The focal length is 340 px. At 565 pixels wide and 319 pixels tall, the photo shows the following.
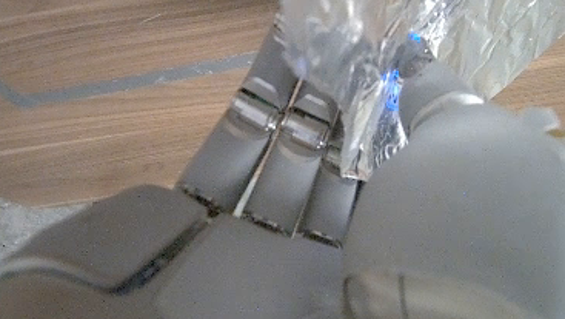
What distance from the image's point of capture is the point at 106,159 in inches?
21.25

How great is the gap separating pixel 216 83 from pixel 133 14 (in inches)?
4.05

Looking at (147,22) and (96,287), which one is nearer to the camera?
(96,287)

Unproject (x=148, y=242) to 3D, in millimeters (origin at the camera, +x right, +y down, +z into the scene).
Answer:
(-25, 15, 71)

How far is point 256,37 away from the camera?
0.345m

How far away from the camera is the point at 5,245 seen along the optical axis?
640mm

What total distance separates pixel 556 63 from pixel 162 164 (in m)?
0.555

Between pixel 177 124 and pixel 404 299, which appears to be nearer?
pixel 404 299

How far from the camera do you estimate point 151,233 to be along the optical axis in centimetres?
7.3

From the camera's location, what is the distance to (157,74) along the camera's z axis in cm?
39.2

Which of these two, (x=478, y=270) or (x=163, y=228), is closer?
(x=478, y=270)

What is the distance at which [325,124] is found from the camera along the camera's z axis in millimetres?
116

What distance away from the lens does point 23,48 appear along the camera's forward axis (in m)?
0.363

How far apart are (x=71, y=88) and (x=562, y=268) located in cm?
45.9

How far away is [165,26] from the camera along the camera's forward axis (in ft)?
1.105

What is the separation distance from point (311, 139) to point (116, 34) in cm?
29.9

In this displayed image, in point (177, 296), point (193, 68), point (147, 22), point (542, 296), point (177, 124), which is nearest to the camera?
point (542, 296)

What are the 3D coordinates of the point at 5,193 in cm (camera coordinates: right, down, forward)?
(-42.7, 4.9, 62.4)

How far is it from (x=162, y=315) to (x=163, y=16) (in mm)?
315

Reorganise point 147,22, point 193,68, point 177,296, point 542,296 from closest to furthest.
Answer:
point 542,296 < point 177,296 < point 147,22 < point 193,68

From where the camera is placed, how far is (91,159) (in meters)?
0.539

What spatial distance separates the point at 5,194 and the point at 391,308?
2.399ft

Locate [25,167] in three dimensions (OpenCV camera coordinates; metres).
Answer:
(-0.353, 0.010, 0.553)
